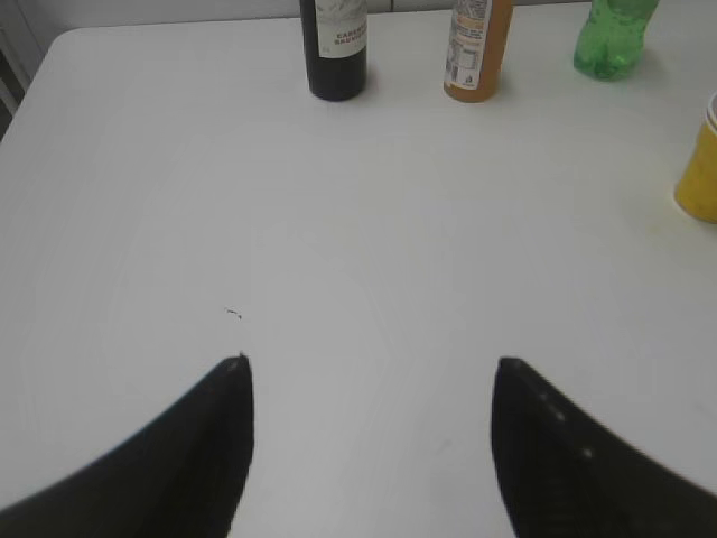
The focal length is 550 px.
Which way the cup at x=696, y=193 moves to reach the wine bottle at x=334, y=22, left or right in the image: left.
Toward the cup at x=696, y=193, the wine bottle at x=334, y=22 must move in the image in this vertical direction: down.
